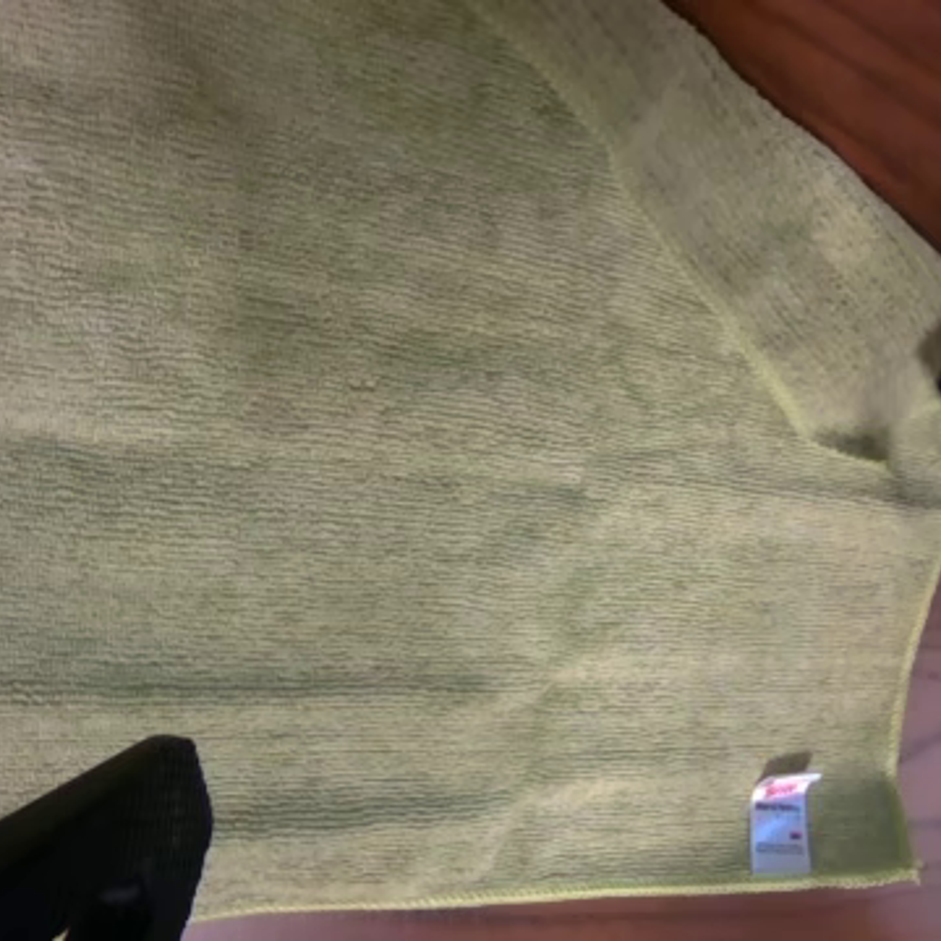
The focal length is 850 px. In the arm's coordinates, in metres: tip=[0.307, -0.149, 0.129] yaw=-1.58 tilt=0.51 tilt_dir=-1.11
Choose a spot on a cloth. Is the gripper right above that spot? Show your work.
Cloth: pixel (435, 466)
Where the gripper would land: (332, 489)
Error right in the image ~ 0.027 m
Error up in the image ~ 0.003 m
Image right, in the arm's axes = (cos(yaw), sin(yaw)) = (cos(-1.58), sin(-1.58)) = (-0.009, -1.000)
Image up, in the arm's axes = (-sin(yaw), cos(yaw)) = (1.000, -0.009)
Move = error right * image right + error up * image up = 0.027 * (-0.009, -1.000) + 0.003 * (1.000, -0.009) = (0.003, -0.027) m
New position = tip + move = (0.307, -0.149) + (0.003, -0.027) = (0.310, -0.176) m
Distance to move = sqrt(0.003**2 + (-0.027)**2) = 0.027 m
Lined up (within 0.02 m)? 0.027 >= 0.02, so no
